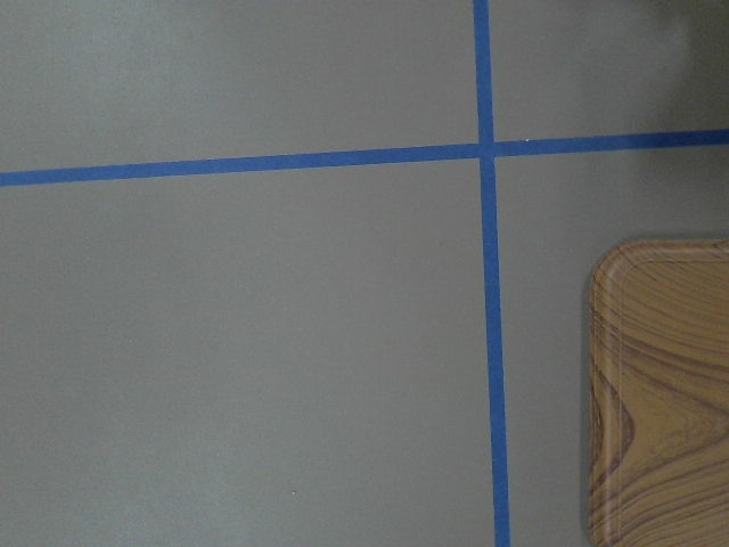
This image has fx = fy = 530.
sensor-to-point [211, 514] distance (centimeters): 38
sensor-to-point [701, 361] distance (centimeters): 33
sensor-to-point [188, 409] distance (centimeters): 38
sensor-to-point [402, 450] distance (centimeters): 37
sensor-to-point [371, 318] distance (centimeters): 37
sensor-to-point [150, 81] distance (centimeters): 38
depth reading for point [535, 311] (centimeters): 36
